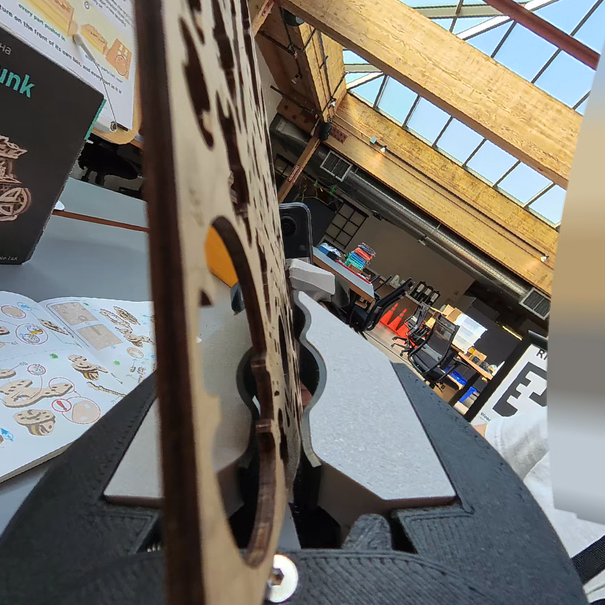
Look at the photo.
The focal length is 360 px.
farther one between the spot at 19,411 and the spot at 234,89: The spot at 19,411.
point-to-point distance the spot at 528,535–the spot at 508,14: 554.9 cm.
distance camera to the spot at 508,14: 418.0 cm.
